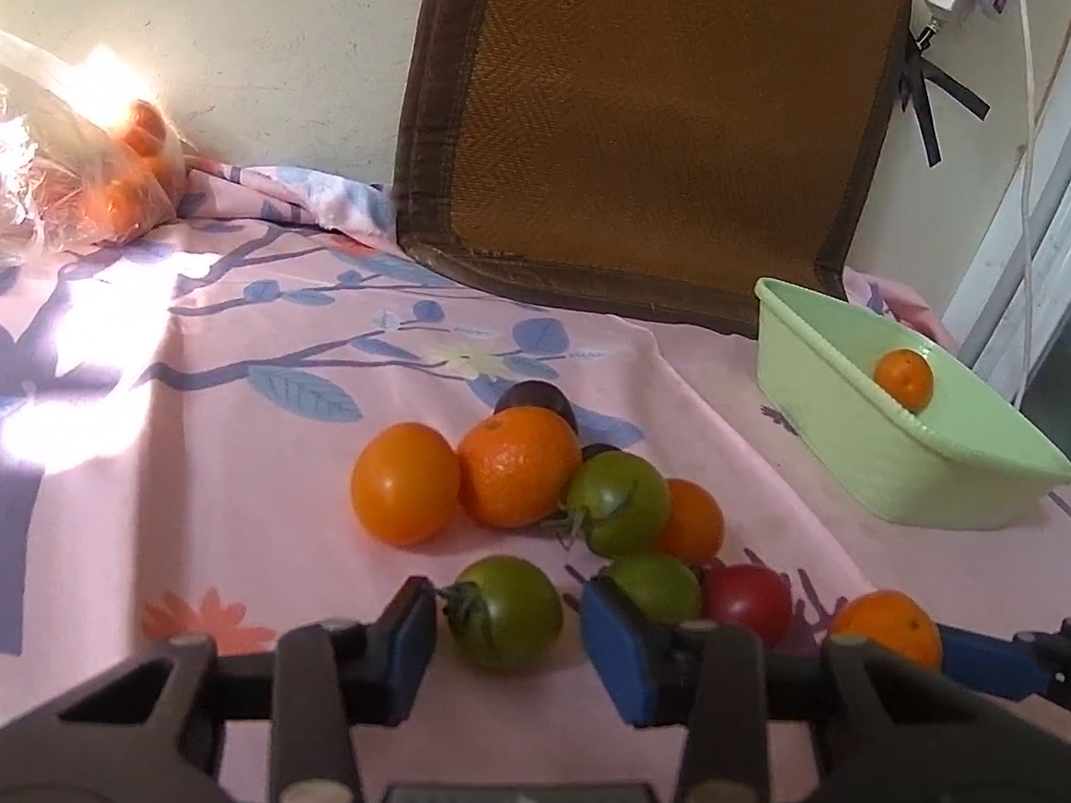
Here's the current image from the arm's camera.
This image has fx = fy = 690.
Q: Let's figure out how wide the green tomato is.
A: around 2.6 cm
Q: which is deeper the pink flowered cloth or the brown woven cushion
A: the brown woven cushion
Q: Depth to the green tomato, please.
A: around 14.9 cm
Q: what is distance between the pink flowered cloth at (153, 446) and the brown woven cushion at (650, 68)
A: around 37.5 cm
